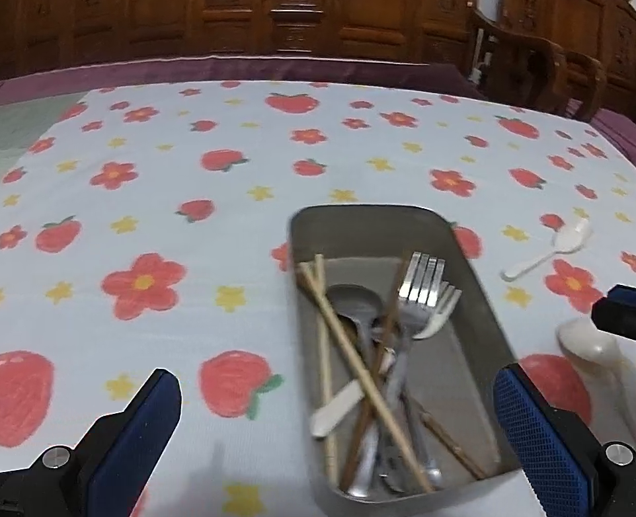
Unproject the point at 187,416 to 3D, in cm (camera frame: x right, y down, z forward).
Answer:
(-8.0, 9.6, 22.6)

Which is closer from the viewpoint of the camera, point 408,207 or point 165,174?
point 408,207

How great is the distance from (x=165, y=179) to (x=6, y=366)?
254 millimetres

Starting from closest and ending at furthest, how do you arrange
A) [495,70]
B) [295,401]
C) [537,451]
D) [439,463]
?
[537,451]
[439,463]
[295,401]
[495,70]

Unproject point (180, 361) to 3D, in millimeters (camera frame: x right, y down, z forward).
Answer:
(-92, 68, 254)

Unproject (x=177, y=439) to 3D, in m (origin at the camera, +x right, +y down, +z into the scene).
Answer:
(-0.084, 0.107, 0.214)

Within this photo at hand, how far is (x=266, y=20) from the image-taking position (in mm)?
1122

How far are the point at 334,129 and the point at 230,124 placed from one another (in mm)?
140

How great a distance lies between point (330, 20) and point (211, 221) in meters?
1.06

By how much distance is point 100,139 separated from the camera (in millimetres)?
474

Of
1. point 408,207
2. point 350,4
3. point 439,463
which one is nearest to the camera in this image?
point 439,463

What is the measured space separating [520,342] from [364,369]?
13.8 centimetres

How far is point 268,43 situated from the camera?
3.797 feet

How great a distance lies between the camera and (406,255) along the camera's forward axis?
33.4 centimetres

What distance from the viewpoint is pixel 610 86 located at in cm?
120.3

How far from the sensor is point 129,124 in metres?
0.51

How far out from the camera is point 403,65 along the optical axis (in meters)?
1.16

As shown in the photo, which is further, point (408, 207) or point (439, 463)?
point (408, 207)

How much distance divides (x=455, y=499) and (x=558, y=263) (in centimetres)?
27.5

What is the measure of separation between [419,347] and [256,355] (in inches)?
4.43

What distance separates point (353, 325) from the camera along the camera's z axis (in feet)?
0.90

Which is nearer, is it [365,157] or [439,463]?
[439,463]

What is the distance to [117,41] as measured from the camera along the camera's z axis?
3.630ft
